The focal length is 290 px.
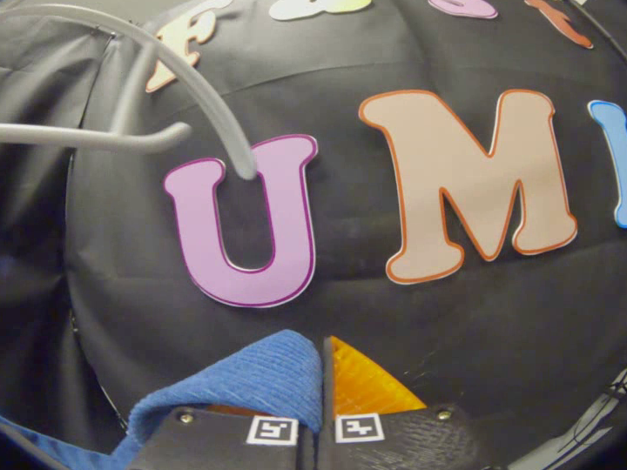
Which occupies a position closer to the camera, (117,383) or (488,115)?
(488,115)

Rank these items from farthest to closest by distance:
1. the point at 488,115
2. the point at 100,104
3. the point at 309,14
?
the point at 100,104
the point at 309,14
the point at 488,115

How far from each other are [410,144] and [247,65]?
1.120 ft

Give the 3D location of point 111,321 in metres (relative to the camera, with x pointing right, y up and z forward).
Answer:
(-0.425, -0.213, 0.446)

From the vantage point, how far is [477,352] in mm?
337

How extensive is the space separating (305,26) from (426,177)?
41.8cm

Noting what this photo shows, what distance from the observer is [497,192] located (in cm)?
32.7

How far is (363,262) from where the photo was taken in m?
0.374

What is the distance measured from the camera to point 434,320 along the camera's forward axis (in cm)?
35.5

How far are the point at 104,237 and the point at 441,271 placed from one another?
24.59 inches

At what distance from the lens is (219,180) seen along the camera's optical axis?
421 millimetres

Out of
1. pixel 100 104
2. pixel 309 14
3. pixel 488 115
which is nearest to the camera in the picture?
pixel 488 115

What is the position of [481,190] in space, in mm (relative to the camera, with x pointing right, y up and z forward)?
(233, 68, 332)

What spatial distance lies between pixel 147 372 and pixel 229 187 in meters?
0.457

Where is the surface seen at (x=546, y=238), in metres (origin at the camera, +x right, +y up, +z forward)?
(0.358, -0.010, 0.317)

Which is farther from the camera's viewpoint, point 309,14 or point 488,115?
point 309,14

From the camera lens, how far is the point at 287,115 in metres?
0.391

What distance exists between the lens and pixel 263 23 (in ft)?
1.383

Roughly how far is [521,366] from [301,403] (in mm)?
461

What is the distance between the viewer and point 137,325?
0.435 metres

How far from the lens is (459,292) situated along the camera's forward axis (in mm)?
350

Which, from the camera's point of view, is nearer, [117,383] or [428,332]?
[428,332]

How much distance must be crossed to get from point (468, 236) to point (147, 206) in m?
0.534
